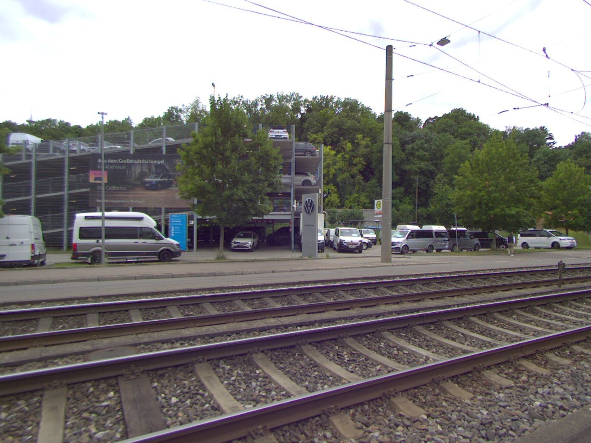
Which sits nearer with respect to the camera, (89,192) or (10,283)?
(10,283)

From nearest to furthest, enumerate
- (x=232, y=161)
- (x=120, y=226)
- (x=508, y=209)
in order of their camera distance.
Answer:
1. (x=232, y=161)
2. (x=120, y=226)
3. (x=508, y=209)

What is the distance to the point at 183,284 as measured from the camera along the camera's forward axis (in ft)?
30.3

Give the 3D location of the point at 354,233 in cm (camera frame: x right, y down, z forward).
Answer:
(475, 93, 2918)

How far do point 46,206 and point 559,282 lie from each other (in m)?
38.7

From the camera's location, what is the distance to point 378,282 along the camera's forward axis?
30.9 feet

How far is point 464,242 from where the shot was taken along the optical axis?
32.7m

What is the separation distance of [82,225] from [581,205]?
41547mm

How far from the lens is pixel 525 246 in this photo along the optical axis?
3253cm

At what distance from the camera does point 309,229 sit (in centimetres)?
2110

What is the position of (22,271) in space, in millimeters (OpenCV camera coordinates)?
(-9091, 1613, 12125)

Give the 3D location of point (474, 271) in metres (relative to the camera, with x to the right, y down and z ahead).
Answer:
(5.64, 1.52, 11.44)

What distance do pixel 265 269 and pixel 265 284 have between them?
19.7 feet

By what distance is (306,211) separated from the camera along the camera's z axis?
70.2 ft

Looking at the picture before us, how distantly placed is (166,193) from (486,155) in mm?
26185

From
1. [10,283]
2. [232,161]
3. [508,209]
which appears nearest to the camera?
[10,283]

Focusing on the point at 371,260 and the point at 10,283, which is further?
the point at 371,260

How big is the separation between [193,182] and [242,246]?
13669 mm

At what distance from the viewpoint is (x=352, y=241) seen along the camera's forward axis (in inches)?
1133

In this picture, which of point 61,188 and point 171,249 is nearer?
point 171,249

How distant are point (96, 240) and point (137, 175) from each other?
29.9ft

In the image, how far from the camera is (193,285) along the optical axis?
26.4 ft

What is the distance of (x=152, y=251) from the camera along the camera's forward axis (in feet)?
71.0
